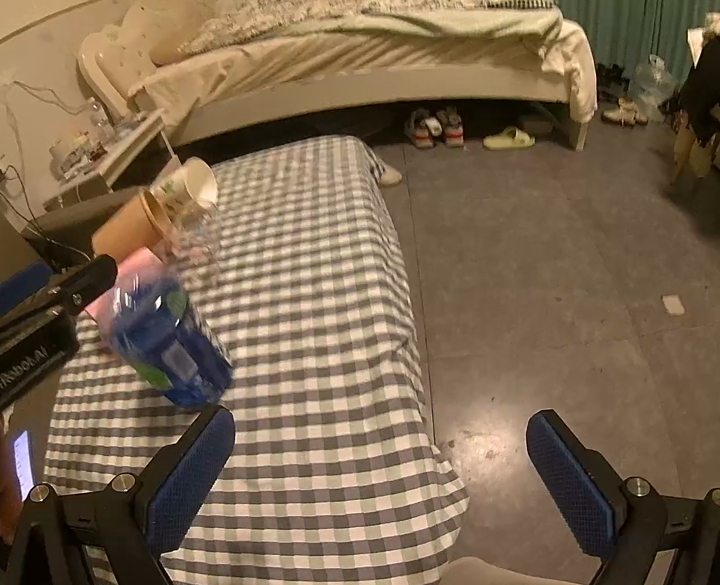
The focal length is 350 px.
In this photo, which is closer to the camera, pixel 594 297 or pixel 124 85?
pixel 594 297

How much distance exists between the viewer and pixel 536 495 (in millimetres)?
575

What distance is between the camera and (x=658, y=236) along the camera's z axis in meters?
0.927

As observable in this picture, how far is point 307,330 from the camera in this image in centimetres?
29.1

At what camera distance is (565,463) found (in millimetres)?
73

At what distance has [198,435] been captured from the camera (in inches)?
3.34

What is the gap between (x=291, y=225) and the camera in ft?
1.254

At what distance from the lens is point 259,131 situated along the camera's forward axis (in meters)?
1.672

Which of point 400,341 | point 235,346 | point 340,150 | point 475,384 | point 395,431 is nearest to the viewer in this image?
point 395,431

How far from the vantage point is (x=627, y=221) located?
0.995m

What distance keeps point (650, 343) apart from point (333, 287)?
2.987 ft

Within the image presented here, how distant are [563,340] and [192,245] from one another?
32.73 inches

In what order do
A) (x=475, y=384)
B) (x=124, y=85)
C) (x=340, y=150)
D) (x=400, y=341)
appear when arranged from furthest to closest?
(x=124, y=85) → (x=475, y=384) → (x=340, y=150) → (x=400, y=341)

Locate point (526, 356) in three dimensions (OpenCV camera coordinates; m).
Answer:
(0.401, 0.153, 0.770)

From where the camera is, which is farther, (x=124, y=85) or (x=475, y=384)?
(x=124, y=85)

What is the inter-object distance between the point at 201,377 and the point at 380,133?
1.565 metres

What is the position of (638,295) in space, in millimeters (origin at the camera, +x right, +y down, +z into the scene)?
(822, 0, 802)

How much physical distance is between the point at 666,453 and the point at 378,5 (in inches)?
66.81

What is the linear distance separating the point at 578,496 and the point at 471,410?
718 millimetres

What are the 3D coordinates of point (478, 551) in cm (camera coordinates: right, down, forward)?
(23.1, 51.8, 53.4)

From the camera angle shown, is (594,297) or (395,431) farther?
(594,297)

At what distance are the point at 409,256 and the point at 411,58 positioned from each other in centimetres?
77.5

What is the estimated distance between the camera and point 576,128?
1.242 meters
